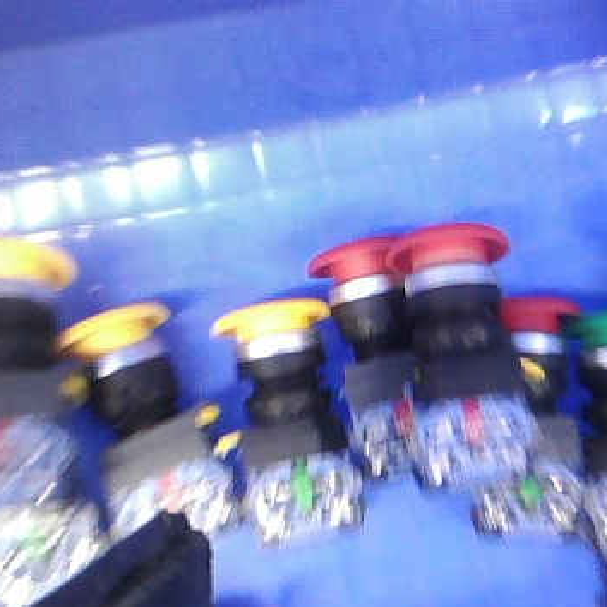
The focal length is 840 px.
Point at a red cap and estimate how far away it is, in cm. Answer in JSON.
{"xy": [441, 244], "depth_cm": 24.8}
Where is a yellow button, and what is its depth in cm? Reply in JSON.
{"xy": [114, 330], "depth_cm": 25.7}
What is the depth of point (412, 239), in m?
0.247
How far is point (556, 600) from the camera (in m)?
0.287
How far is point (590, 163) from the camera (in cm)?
30.9
